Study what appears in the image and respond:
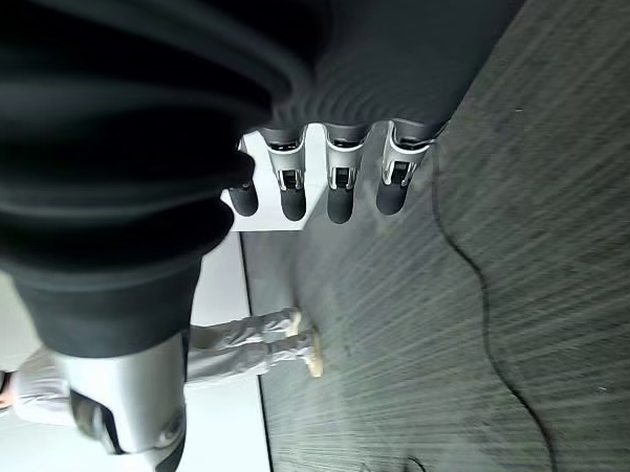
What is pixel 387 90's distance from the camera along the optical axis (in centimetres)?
7.0

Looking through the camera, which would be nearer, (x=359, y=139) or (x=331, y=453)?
(x=359, y=139)

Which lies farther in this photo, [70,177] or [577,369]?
[577,369]

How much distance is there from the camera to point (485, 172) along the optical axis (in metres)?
0.860

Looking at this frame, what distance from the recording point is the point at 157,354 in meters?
0.177

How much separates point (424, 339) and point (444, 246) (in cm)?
32.0

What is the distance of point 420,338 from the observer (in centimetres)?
108.8

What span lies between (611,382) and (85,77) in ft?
2.829

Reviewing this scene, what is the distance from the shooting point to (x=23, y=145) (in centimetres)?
4.7

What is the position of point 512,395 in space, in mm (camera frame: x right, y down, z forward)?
(474, 385, 793)

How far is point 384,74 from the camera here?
2.66 inches

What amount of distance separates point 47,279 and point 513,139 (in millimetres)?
922

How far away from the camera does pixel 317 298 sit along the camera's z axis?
1858 millimetres

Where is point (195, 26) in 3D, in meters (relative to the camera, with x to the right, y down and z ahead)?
(-0.017, -0.029, 0.048)

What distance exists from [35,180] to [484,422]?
1.077 metres

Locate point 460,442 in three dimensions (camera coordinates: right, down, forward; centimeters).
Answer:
(42.0, 59.8, 93.9)

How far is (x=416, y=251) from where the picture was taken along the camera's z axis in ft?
3.619

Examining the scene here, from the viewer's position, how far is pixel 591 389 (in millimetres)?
642

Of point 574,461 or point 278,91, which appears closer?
point 278,91

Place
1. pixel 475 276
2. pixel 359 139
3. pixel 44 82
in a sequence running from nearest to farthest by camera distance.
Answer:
pixel 44 82, pixel 359 139, pixel 475 276

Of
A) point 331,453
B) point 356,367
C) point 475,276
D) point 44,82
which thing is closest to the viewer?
point 44,82

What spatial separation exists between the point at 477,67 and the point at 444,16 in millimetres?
19

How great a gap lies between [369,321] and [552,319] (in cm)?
73.9
